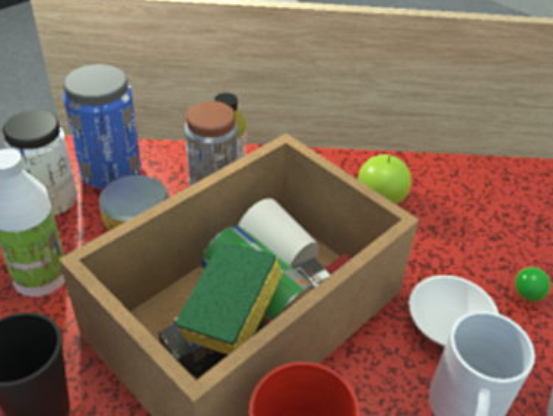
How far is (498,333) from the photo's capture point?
23.73 inches

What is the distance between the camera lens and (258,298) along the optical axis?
1.940 feet

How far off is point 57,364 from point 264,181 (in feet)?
1.033

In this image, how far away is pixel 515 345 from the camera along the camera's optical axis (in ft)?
1.936

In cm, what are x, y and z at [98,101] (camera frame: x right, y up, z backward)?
(-21.1, 12.7, -74.4)

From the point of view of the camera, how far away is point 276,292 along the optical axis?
628 mm

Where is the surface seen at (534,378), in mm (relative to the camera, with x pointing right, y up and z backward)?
(274, -181, -657)

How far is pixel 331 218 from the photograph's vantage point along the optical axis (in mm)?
743

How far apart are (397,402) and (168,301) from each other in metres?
0.271

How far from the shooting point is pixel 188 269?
2.413ft

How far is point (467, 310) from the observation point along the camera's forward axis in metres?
0.711

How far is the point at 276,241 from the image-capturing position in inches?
27.72

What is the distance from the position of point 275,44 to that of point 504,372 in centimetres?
62.1

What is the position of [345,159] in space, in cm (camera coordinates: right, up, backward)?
(10.1, 7.1, -91.0)

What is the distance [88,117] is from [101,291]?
0.269 meters

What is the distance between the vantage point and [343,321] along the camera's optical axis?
648 millimetres
